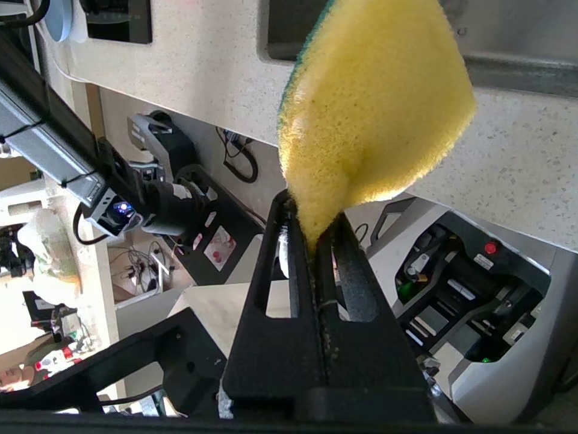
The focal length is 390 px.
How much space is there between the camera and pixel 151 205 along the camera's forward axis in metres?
0.563

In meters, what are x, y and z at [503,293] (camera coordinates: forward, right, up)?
(0.984, 0.529, -0.190)

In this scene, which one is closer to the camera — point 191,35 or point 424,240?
point 191,35

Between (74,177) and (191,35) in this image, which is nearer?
(74,177)

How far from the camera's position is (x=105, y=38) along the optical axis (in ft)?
2.564

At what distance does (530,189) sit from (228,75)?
15.24 inches

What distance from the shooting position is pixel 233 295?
367 millimetres

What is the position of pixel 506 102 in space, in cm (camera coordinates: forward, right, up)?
(29.2, 15.9, 8.4)

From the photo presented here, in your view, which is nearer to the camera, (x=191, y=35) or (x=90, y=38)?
(x=191, y=35)

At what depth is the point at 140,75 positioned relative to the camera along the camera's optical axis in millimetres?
714

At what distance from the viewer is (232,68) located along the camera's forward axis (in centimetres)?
51.6

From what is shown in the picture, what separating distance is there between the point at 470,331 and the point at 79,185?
1.088 m

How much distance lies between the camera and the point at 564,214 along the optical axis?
0.924ft

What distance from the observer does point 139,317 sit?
187.4 centimetres

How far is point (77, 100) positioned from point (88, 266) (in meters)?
0.602

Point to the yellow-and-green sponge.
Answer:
[376, 109]

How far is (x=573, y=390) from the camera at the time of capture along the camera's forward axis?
3.599 ft

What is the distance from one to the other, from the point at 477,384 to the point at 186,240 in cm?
84.4
